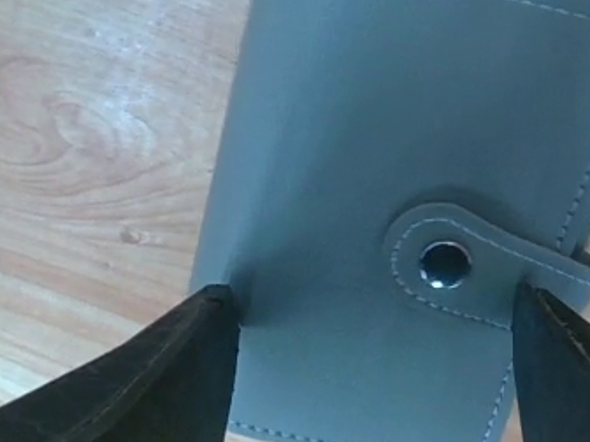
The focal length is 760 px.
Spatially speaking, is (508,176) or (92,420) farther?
(508,176)

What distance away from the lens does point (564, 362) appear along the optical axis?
3.98 inches

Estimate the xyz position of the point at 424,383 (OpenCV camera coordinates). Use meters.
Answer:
(0.028, 0.034, 0.157)

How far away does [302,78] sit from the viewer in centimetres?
13.7

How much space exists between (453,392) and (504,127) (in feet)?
0.191

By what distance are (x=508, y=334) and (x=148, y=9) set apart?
0.098 meters

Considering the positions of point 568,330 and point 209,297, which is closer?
point 568,330

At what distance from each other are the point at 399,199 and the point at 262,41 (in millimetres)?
39

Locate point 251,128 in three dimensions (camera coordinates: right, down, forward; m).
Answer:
(-0.008, -0.017, 0.143)

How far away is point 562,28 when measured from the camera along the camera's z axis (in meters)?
0.130

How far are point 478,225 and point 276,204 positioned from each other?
0.128ft

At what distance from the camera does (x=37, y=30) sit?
0.158 metres

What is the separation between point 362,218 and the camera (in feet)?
0.475

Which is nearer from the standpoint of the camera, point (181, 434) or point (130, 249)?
point (181, 434)

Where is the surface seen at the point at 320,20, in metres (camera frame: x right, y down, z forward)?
(0.005, -0.035, 0.133)

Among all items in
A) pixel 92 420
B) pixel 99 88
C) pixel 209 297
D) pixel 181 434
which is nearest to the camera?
pixel 92 420

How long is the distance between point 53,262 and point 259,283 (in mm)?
55

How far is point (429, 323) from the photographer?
15.2 cm

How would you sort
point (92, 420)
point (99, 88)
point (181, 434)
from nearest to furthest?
point (92, 420), point (181, 434), point (99, 88)

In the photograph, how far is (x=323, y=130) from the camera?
0.459ft

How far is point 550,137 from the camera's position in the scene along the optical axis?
136mm

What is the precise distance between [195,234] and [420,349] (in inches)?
2.20

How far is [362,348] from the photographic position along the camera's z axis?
0.509 ft
